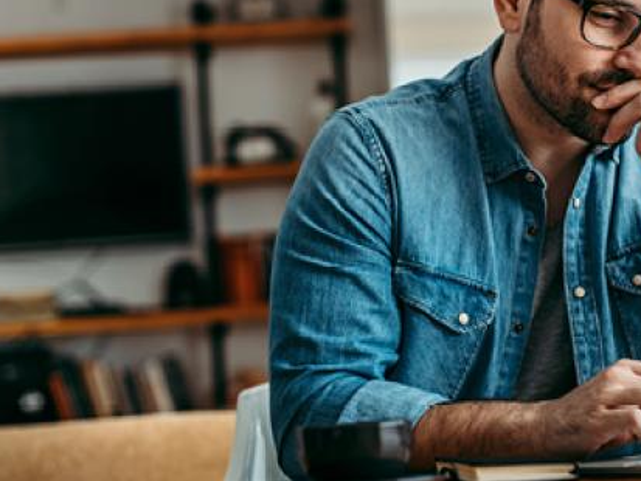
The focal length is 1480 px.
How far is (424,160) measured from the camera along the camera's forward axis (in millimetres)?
1542

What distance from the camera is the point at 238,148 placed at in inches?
239

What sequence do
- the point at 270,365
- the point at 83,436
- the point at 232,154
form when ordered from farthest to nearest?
the point at 232,154 → the point at 83,436 → the point at 270,365

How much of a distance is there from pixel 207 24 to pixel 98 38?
17.5 inches

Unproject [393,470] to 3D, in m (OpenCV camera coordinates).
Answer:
(0.05, 0.16, 1.03)

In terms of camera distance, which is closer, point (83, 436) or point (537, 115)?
point (537, 115)

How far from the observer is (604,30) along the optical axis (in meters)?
1.52

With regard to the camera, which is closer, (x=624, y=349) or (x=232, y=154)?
(x=624, y=349)

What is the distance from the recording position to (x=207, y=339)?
6420 mm

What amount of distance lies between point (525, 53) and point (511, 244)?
224 mm

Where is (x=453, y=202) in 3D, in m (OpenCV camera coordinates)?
(0.14, -0.04, 1.53)

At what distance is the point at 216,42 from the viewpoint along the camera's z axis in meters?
6.27

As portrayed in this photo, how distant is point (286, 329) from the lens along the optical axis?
1396mm

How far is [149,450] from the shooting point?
217 centimetres

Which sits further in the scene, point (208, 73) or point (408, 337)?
point (208, 73)

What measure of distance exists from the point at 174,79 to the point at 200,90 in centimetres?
17

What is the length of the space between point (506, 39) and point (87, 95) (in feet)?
15.9

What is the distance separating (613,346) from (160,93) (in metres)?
4.95

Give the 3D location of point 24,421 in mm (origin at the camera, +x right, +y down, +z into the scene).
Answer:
(-1149, 704, 5964)

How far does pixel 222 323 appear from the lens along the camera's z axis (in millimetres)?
6316

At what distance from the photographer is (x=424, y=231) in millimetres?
1496

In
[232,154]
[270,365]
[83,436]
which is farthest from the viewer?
[232,154]

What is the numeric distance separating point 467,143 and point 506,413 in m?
0.43
